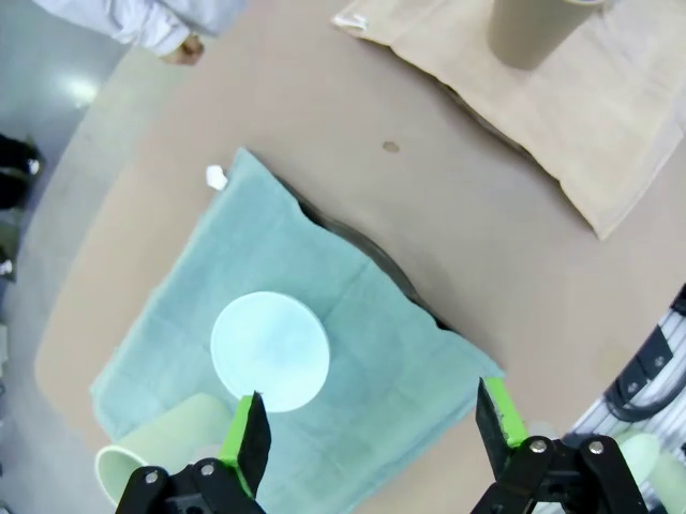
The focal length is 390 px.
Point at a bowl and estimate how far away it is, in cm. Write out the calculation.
Pixel: (268, 351)
Edges: (213, 324), (326, 375)
Size in the image = √((326 - 213)² + (375 - 324)²) = 124 px
Real size ≈ 11.5 cm
Depth = focal length × real size / size in the image = 390 × 11.5 / 124 = 36.2 cm
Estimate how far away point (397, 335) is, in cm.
36.9
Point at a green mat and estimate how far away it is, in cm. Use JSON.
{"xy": [354, 320], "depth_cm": 37.5}
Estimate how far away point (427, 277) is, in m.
0.370
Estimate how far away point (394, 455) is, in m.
0.386
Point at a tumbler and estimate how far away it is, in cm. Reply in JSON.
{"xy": [162, 449], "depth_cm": 28.4}
